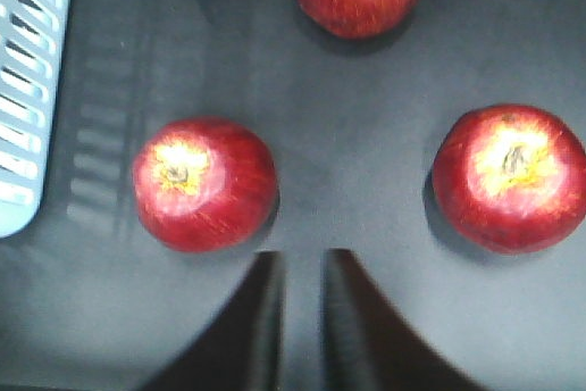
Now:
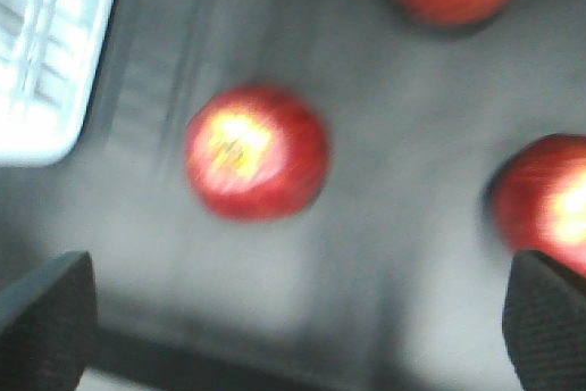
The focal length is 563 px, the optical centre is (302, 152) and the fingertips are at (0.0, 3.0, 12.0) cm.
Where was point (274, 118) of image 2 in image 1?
[209, 140]
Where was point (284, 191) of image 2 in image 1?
[231, 205]
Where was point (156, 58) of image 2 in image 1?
[105, 120]
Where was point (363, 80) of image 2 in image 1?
[300, 100]
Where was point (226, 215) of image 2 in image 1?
[185, 244]
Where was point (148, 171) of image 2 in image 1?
[110, 227]
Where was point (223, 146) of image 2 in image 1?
[168, 170]
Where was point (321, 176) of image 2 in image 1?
[273, 195]
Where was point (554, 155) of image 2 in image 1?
[470, 122]
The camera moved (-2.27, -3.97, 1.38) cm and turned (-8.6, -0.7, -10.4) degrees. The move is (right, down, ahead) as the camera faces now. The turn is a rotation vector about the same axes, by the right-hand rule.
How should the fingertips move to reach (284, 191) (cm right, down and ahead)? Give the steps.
Same point in image 1: (231, 205)
Lens distortion: small
With the camera's turn undone = (231, 205) rotated by (8.6, 0.7, 10.4) degrees = (237, 108)
Parallax in y = 108 - 191 = -83 px
Pixels from centre = 108 - 152 = -44 px
Depth = (focal length * move down - pixels from centre * move ahead) / parallax = (563 * (-3.97) - (-44) * 1.38) / (-83) = (-2235.11 - (-60.72)) / (-83) = -2174.39 / (-83) = 26.2 cm
Right of the camera = (x - centre x) * depth / focal length = (284 - 302) * 26.2 / 563 = -0.8 cm
Down from the camera = (y - centre y) * depth / focal length = (191 - 152) * 26.2 / 563 = 1.8 cm
Offset = (right, down, depth) - fingertips = (-0.8, 1.8, 26.2) - (0.0, 3.0, 12.0) = (-0.8, -1.2, 14.2) cm
Between the fingers? no
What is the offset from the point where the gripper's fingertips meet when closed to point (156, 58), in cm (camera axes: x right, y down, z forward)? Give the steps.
Same point in image 1: (105, 120)
Lens distortion: small
With the camera's turn undone = (105, 120) rotated by (8.6, 0.7, 10.4) degrees = (125, -1)
Parallax in y = -1 - 58 = -59 px
Pixels from centre = -1 - 152 = -153 px
Depth = (focal length * move down - pixels from centre * move ahead) / parallax = (563 * (-3.97) - (-153) * 1.38) / (-59) = (-2235.11 - (-211.14)) / (-59) = -2023.97 / (-59) = 34.3 cm
Right of the camera = (x - centre x) * depth / focal length = (156 - 302) * 34.3 / 563 = -8.9 cm
Down from the camera = (y - centre y) * depth / focal length = (58 - 152) * 34.3 / 563 = -5.7 cm
Offset = (right, down, depth) - fingertips = (-8.9, -5.7, 34.3) - (0.0, 3.0, 12.0) = (-8.9, -8.7, 22.3) cm
Between the fingers? no
